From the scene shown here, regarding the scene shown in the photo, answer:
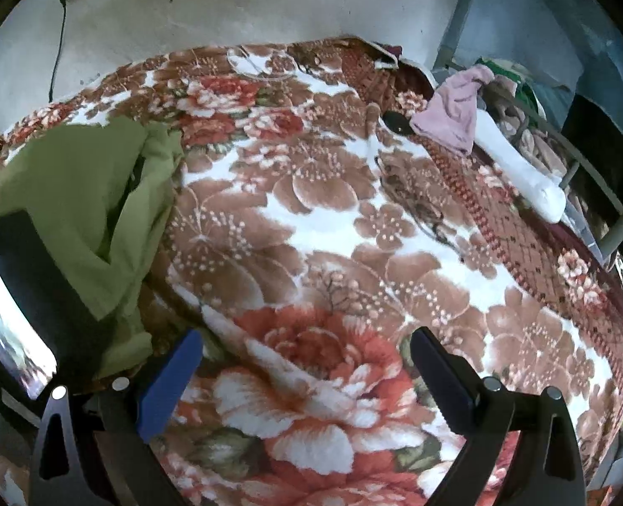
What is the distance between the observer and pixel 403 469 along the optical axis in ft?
0.482

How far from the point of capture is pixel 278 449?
0.150 meters

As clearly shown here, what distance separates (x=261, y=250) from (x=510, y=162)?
58.6 centimetres

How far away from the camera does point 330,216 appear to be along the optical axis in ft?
1.048

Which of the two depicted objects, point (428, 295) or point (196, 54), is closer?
point (428, 295)

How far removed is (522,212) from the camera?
1.339 ft

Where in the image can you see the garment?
(69, 197)

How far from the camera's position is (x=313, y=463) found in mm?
145

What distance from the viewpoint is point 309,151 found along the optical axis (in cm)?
39.8

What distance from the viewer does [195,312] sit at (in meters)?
0.195

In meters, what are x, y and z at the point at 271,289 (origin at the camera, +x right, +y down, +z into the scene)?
(-0.037, 0.034, 0.240)

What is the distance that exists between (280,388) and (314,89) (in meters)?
0.619

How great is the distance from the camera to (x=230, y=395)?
0.173 metres

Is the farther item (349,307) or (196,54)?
(196,54)

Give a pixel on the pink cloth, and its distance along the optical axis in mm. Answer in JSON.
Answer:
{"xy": [455, 109], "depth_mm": 542}

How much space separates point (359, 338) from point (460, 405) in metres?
0.162

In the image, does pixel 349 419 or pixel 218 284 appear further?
pixel 218 284

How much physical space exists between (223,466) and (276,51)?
0.841 meters

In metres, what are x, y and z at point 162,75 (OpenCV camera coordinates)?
(-0.382, -0.464, 0.467)
